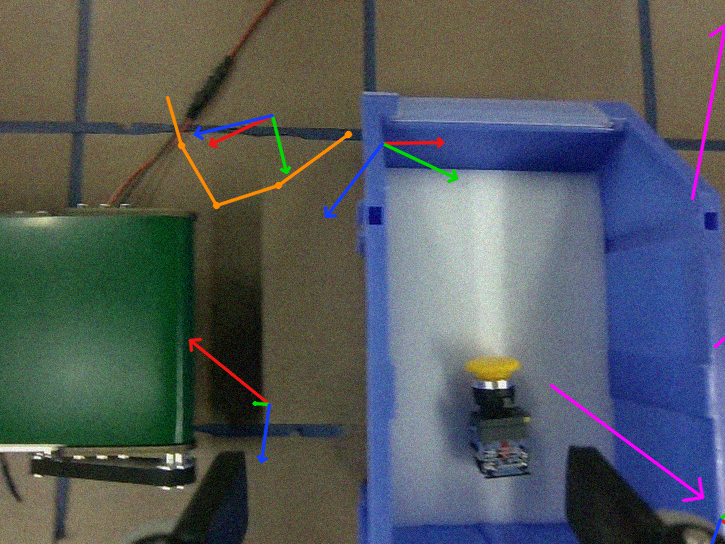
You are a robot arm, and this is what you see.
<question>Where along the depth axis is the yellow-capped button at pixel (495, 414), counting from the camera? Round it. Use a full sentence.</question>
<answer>The yellow-capped button at pixel (495, 414) has a depth from the camera of 14 in.</answer>
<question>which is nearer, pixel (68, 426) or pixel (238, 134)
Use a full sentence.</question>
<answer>Of pixel (68, 426) and pixel (238, 134), the one in front from the camera's view is pixel (68, 426).</answer>
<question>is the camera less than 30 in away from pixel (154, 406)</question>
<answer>Yes</answer>
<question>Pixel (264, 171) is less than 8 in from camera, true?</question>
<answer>No</answer>
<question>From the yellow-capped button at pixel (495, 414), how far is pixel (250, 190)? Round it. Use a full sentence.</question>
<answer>In the real scene, the yellow-capped button at pixel (495, 414) and pixel (250, 190) are separated by 10 in, point to point.</answer>
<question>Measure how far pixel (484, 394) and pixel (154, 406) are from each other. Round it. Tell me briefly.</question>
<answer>The estimated distance from pixel (154, 406) to pixel (484, 394) is 9 in.</answer>
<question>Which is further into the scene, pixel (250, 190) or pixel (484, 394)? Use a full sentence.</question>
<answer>Of pixel (250, 190) and pixel (484, 394), the one sitting further away is pixel (250, 190).</answer>
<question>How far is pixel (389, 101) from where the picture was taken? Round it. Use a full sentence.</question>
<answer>Judging by eye, pixel (389, 101) is 15 in from the camera.</answer>
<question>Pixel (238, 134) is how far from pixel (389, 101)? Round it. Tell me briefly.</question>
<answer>Pixel (389, 101) and pixel (238, 134) sit about 5 in from each other.</answer>
